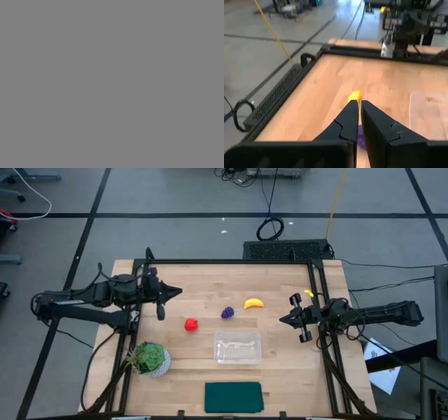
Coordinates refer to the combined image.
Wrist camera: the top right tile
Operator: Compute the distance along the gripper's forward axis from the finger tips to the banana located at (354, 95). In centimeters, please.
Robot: 37.7 cm or so.
